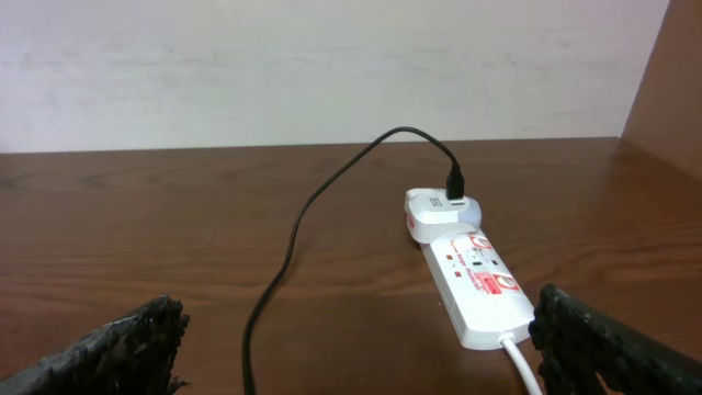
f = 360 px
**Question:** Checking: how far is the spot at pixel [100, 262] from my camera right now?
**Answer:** approx. 14.1 in

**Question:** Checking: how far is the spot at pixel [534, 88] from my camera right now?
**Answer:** approx. 23.7 in

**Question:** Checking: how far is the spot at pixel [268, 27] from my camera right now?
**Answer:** approx. 20.6 in

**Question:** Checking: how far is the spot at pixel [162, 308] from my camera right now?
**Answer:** approx. 3.4 in

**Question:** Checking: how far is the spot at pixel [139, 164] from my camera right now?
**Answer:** approx. 21.8 in

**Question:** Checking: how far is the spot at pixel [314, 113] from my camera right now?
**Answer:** approx. 23.4 in

